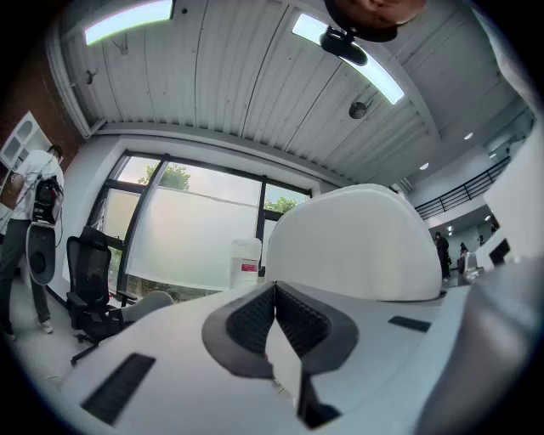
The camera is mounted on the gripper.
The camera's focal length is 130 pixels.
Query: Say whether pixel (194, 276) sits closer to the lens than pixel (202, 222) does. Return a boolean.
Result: True
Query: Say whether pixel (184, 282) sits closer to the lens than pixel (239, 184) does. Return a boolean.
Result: True
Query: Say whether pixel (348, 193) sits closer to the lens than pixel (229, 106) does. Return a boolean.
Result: True
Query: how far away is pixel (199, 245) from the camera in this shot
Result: 4.8 ft.
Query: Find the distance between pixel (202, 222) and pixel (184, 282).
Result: 2.6 ft.
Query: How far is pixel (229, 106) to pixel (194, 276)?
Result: 7.1 ft.
